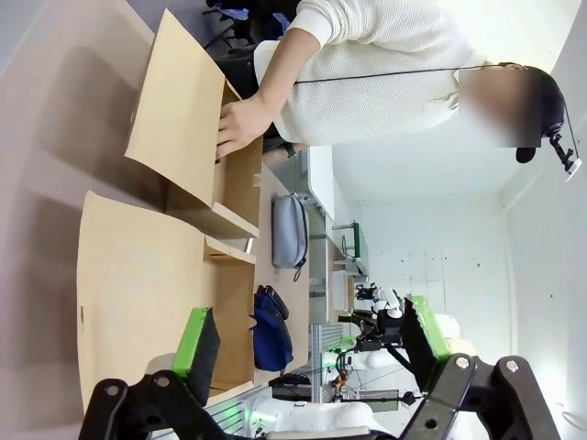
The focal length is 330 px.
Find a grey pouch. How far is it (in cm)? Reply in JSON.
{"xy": [290, 228], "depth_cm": 95.1}
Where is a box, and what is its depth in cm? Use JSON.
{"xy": [176, 68], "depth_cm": 37.1}
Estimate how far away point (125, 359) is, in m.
0.277
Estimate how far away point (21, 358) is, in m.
0.231
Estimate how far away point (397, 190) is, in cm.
381.1
